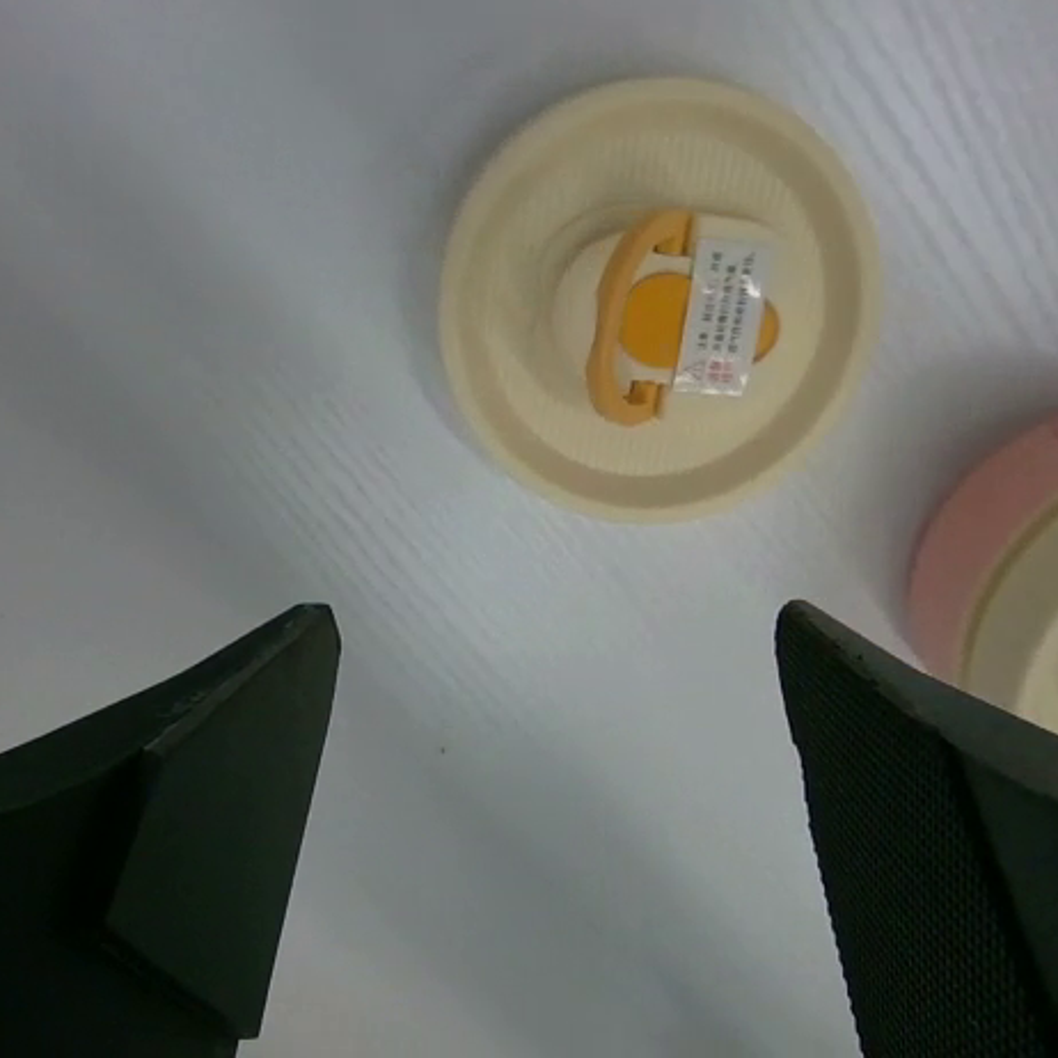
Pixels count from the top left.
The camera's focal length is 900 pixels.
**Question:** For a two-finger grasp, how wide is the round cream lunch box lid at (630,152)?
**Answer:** 11.5 centimeters

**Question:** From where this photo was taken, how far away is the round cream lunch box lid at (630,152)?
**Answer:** 22.0 centimeters

